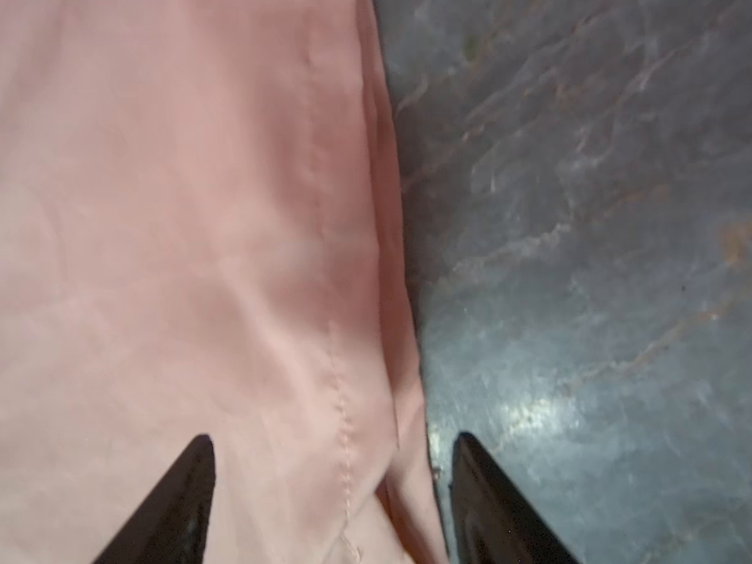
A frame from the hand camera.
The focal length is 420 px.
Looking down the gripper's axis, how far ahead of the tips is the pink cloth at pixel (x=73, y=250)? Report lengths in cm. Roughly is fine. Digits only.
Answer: 6
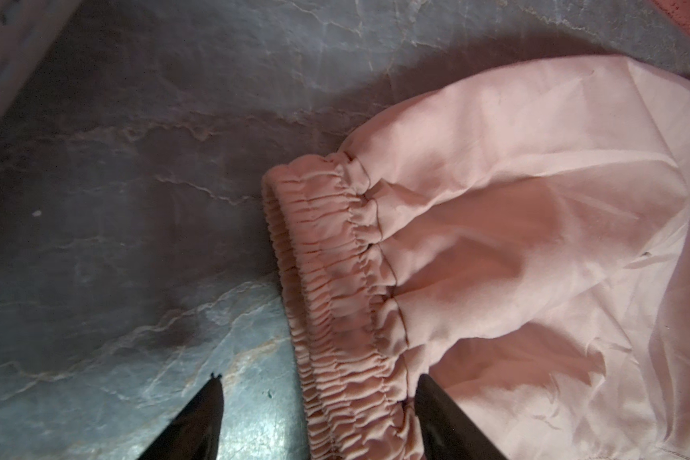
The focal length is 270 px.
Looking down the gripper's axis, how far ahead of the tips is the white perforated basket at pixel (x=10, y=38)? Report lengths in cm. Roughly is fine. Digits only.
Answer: 4
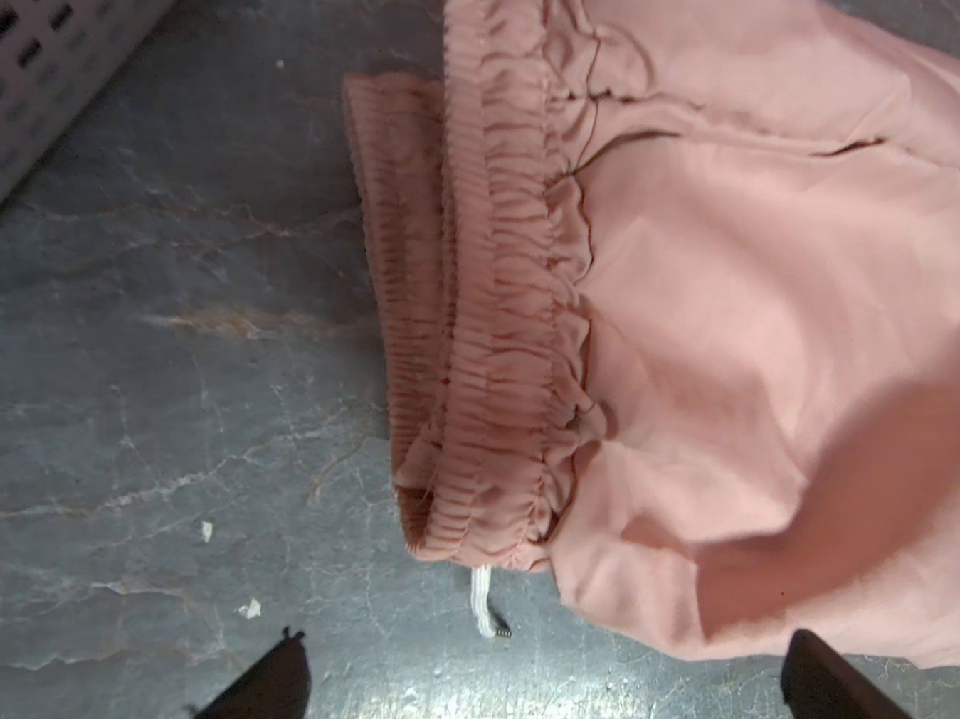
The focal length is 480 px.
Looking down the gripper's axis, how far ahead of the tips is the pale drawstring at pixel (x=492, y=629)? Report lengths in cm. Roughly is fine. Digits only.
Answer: 7
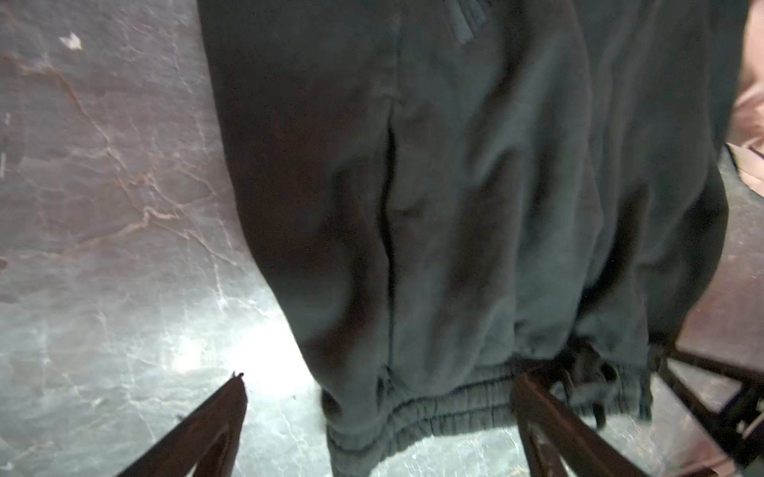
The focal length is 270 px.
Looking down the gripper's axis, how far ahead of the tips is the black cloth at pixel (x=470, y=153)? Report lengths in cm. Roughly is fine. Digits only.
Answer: 9
